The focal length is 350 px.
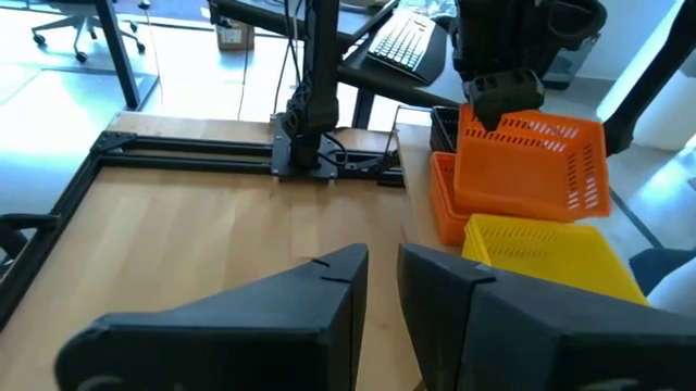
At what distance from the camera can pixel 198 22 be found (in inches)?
125.69

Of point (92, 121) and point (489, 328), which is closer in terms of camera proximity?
point (489, 328)

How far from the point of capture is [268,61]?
2977 millimetres

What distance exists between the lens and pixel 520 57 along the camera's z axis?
0.33 metres

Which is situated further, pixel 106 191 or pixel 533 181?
pixel 106 191

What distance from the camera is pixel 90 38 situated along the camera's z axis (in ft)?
9.33

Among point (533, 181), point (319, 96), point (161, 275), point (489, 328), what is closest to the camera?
point (489, 328)

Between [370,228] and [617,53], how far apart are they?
3.88 meters

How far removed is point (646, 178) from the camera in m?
2.57

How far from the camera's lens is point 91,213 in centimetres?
57.5

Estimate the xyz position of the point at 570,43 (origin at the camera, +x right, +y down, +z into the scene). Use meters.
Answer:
(0.205, -0.144, 0.324)

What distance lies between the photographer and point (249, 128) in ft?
2.65

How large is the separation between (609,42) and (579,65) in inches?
14.14

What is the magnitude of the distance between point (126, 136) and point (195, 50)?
262.6 cm

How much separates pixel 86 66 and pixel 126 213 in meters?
2.68

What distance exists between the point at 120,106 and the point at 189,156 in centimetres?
199.2

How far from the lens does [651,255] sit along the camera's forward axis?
47.01 inches

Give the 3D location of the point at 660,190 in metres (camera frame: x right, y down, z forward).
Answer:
(2.209, -0.053, 2.478)

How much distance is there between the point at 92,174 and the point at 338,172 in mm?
451

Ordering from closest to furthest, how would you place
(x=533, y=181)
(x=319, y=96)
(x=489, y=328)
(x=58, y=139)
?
1. (x=489, y=328)
2. (x=533, y=181)
3. (x=319, y=96)
4. (x=58, y=139)

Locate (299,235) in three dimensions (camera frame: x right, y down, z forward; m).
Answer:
(-0.089, 0.065, 0.614)

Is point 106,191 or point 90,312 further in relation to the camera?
point 106,191

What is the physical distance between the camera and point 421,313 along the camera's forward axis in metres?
0.08
